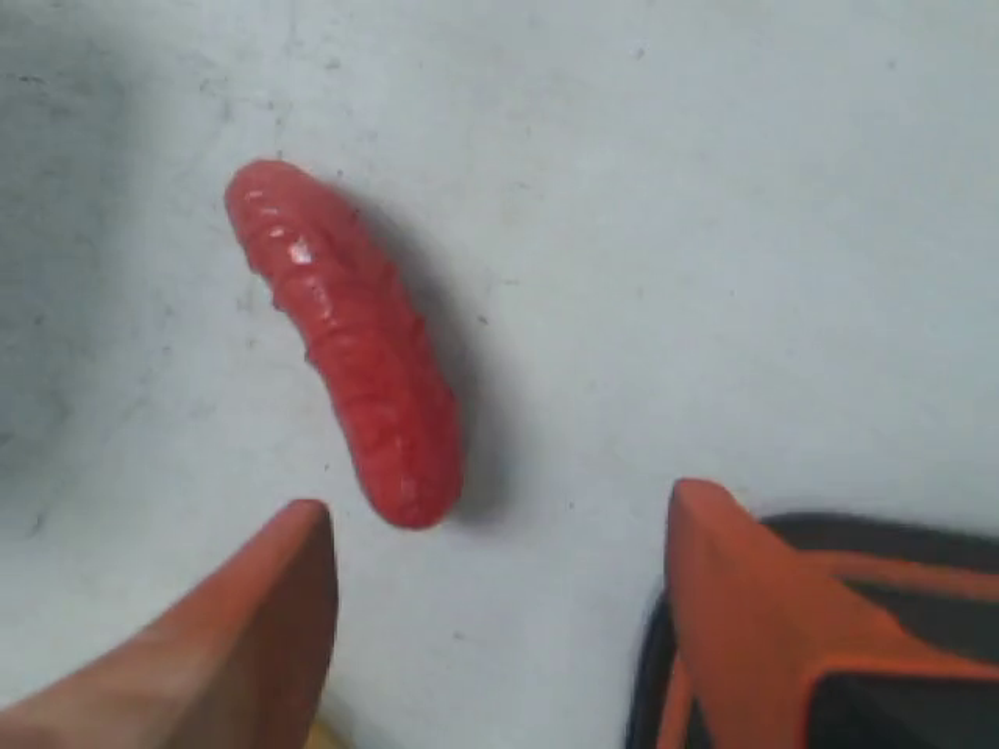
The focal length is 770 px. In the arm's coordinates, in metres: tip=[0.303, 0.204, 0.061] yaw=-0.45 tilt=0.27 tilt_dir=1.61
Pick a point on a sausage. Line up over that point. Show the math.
Sausage: pixel (303, 237)
Spot straight below the gripper: (537, 441)
Gap right in the picture: about -0.049 m
Gap up in the picture: about 0.049 m
Picture right, in the arm's axes = (cos(yaw), sin(yaw)) = (cos(-0.45), sin(-0.45)) = (0.900, -0.435)
Picture up, in the arm's axes = (-sin(yaw), cos(yaw)) = (0.435, 0.900)
Move = gap right * picture right + gap up * picture up = -0.049 * (0.900, -0.435) + 0.049 * (0.435, 0.900) = (-0.023, 0.065) m
Target = tip + move = (0.303, 0.204) + (-0.023, 0.065) = (0.280, 0.269) m
Distance to move = sqrt((-0.023)^2 + 0.065^2) = 0.069 m
Lined up to begin with (within 0.02 m)? 0.069 >= 0.02, so no
